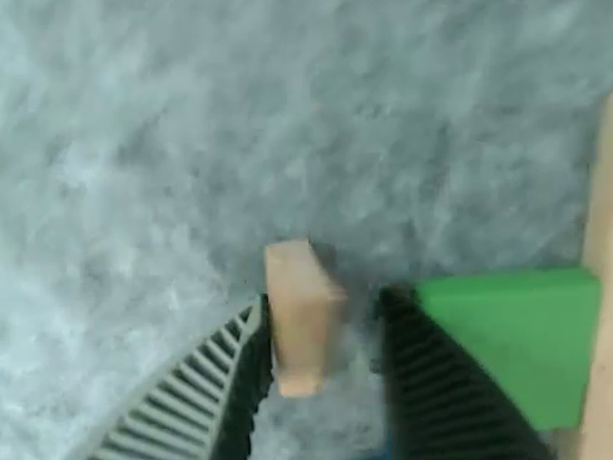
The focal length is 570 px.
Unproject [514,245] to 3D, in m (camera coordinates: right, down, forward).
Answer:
(0.040, 0.003, 0.110)

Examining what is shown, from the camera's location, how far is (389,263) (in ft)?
0.362

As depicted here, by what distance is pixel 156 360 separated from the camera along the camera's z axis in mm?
115

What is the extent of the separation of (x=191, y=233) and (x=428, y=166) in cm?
4.5

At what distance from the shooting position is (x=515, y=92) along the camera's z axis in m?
0.099

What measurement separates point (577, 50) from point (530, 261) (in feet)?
0.129

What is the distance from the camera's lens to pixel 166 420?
86 millimetres

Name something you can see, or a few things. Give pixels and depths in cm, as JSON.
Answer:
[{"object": "tan block", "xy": [301, 318], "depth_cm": 10.0}]

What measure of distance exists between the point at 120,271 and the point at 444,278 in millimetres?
62

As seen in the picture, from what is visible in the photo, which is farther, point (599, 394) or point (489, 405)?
point (599, 394)

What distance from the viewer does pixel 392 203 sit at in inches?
4.17

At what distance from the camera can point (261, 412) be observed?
0.122 metres

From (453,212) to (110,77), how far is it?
6.5 cm

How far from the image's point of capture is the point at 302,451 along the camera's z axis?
12.6cm

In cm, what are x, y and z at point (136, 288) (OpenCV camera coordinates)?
(-3.3, 1.1, 11.0)

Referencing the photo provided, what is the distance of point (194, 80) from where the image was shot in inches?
3.82
